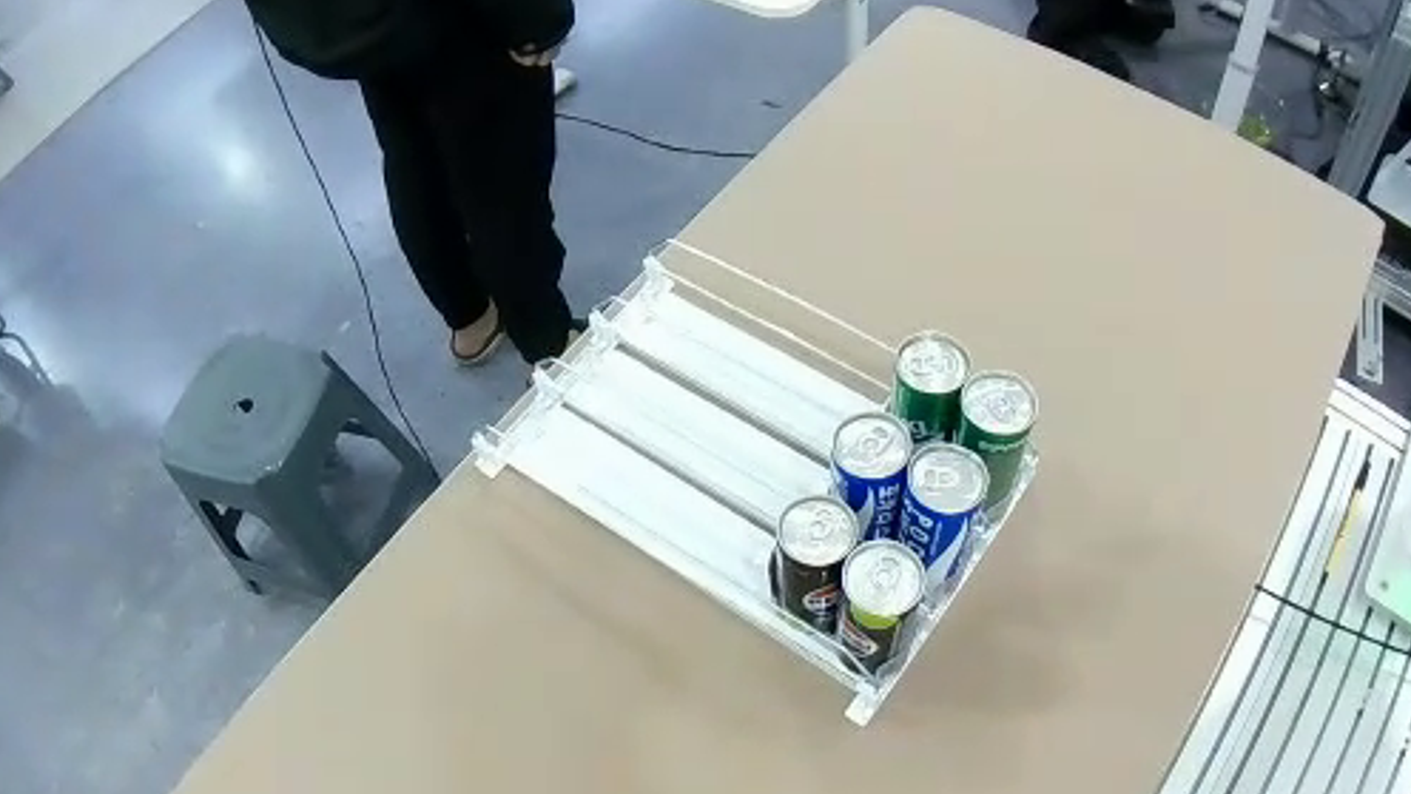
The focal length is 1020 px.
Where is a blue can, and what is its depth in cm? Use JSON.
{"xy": [871, 451], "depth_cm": 63.6}
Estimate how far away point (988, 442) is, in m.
0.641
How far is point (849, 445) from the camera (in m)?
0.643
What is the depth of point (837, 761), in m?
0.689
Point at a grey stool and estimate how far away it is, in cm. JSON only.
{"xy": [251, 436], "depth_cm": 149.0}
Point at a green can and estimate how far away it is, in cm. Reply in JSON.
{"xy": [997, 399], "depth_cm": 64.1}
